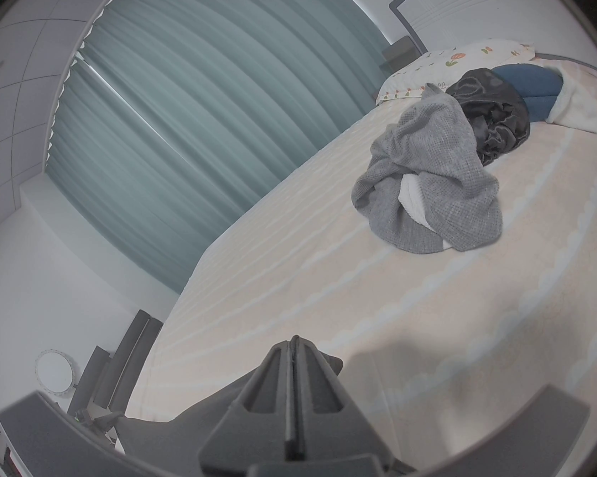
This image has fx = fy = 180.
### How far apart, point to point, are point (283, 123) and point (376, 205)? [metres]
Approximately 1.18 metres.

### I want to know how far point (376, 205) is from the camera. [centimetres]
About 26 centimetres from the camera.

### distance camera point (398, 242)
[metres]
It's roughly 0.21 metres from the lens.

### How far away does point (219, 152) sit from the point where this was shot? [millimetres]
Its depth is about 1240 millimetres.

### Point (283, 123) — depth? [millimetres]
It's roughly 1155 millimetres from the lens.

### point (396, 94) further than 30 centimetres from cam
yep

